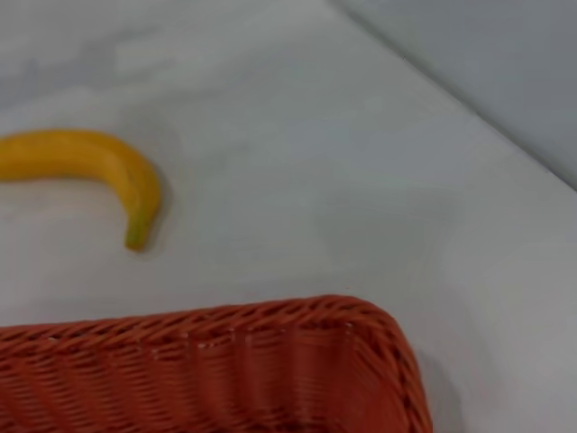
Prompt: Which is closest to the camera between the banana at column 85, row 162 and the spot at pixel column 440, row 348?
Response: The spot at pixel column 440, row 348 is closest.

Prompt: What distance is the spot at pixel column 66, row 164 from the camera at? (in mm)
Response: It's about 413 mm away.

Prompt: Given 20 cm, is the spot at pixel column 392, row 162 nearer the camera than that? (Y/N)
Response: N

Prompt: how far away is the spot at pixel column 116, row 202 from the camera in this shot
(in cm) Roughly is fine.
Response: Around 41 cm.

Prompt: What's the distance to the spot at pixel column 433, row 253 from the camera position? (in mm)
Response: 361 mm or so.

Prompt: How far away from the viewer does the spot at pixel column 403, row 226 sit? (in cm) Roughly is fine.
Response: The depth is 37 cm.

